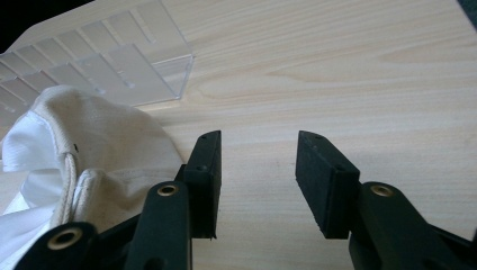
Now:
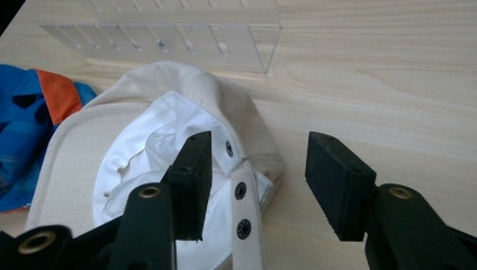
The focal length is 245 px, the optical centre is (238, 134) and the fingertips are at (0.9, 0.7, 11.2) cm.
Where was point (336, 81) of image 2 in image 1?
[248, 89]
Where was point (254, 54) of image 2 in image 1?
[156, 77]
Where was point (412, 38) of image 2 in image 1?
[312, 36]
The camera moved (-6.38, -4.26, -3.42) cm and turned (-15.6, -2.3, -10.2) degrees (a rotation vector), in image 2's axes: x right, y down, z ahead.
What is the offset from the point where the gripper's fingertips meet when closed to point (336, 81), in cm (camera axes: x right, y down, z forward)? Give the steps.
Match in image 1: (248, 89)
Lens distortion: small
Corrected for the turn = (248, 89) rotated by (15.6, 2.3, 10.2) degrees = (274, 18)
Disparity in y = 18 - 81 = -63 px
Pixels from centre = 18 - 134 = -116 px
Depth = (focal length · move down - pixels from centre · move ahead) / disparity = (245 · (-4.26) - (-116) · (-3.42)) / (-63) = (-1043.7 - 396.72) / (-63) = -1440.42 / (-63) = 22.9 cm
Right of the camera = (x - centre x) · depth / focal length = (336 - 238) · 22.9 / 245 = 9.2 cm
Down from the camera = (y - centre y) · depth / focal length = (81 - 134) · 22.9 / 245 = -5.0 cm
From the fingertips = (right, down, depth) - fingertips = (9.2, -5.0, 22.9) - (0.9, 0.7, 11.2) = (8.3, -5.7, 11.7) cm
Is that point where the fingertips would close? no
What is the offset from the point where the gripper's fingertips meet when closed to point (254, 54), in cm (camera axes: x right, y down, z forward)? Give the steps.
Match in image 1: (156, 77)
Lens distortion: small
Corrected for the turn = (156, 77) rotated by (15.6, 2.3, 10.2) degrees = (177, -14)
Disparity in x = 177 - 254 = -77 px
Pixels from centre = 177 - 238 = -61 px
Depth = (focal length · move right - pixels from centre · move ahead) / disparity = (245 · (-6.38) - (-61) · (-3.42)) / (-77) = (-1563.1 - 208.62) / (-77) = -1771.72 / (-77) = 23.0 cm
Right of the camera = (x - centre x) · depth / focal length = (254 - 238) · 23.0 / 245 = 1.5 cm
Down from the camera = (y - centre y) · depth / focal length = (54 - 134) · 23.0 / 245 = -7.5 cm
From the fingertips = (right, down, depth) - fingertips = (1.5, -7.5, 23.0) - (0.9, 0.7, 11.2) = (0.6, -8.2, 11.8) cm
Is that point where the fingertips would close? no
